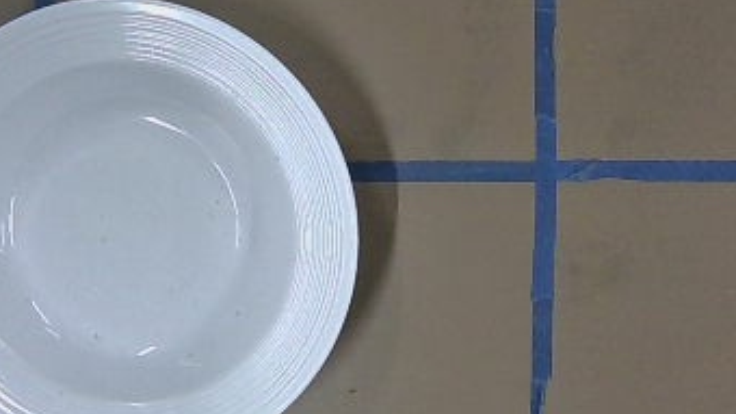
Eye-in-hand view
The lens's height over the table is 0.48 m.
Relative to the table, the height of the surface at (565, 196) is 0.00 m.
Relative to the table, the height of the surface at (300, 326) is 0.02 m.
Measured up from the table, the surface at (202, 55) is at 0.03 m.
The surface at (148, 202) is 0.00 m above the table.
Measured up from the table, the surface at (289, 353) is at 0.02 m.
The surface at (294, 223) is 0.02 m above the table.
